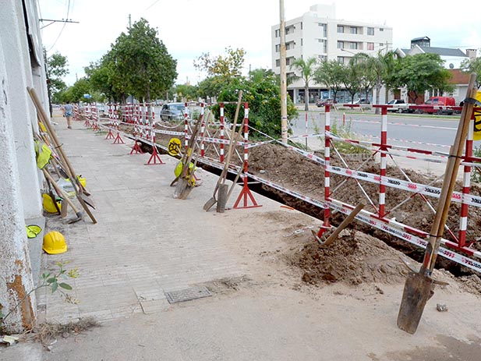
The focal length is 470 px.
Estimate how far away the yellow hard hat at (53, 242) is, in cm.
579.3
